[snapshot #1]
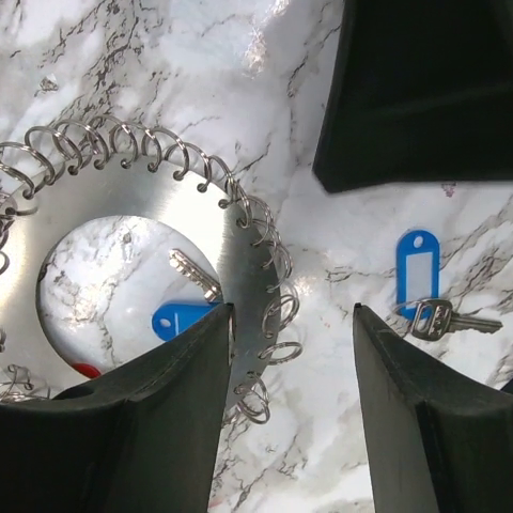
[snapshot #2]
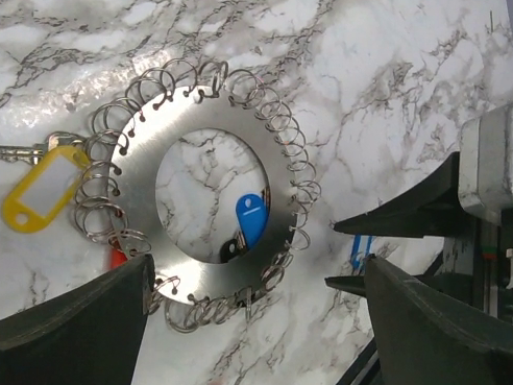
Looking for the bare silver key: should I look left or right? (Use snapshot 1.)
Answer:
right
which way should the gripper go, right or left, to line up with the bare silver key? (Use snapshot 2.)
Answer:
left
